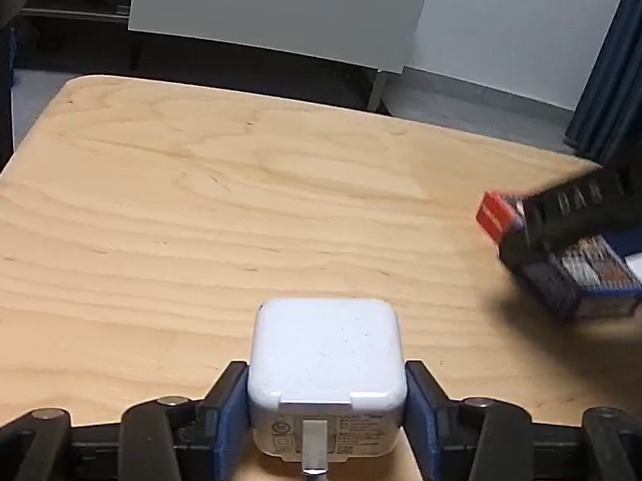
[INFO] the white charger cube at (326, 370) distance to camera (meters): 0.133
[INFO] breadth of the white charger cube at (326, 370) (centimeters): 3.6
